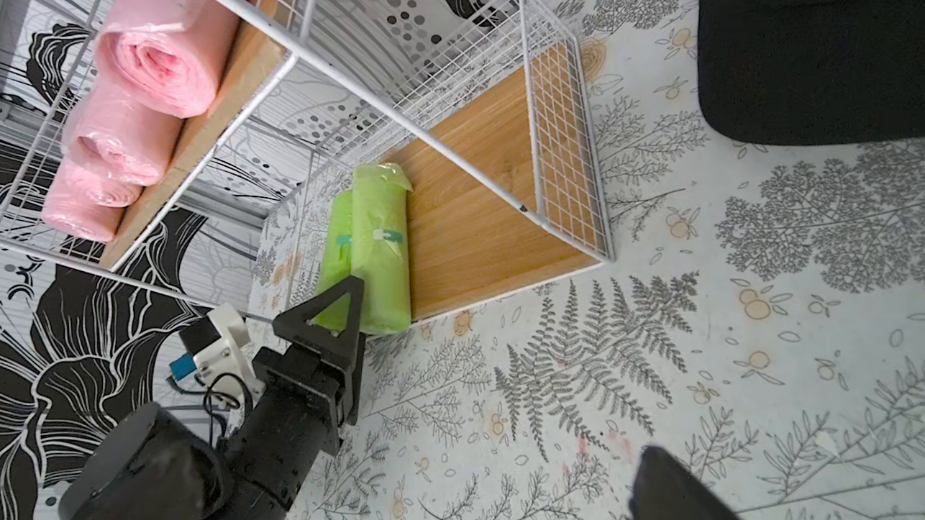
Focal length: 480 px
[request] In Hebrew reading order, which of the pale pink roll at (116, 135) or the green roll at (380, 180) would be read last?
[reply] the pale pink roll
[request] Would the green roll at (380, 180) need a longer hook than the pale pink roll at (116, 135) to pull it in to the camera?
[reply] yes
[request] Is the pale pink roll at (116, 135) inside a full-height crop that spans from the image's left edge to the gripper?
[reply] yes
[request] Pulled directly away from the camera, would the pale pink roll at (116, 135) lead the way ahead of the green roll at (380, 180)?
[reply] no
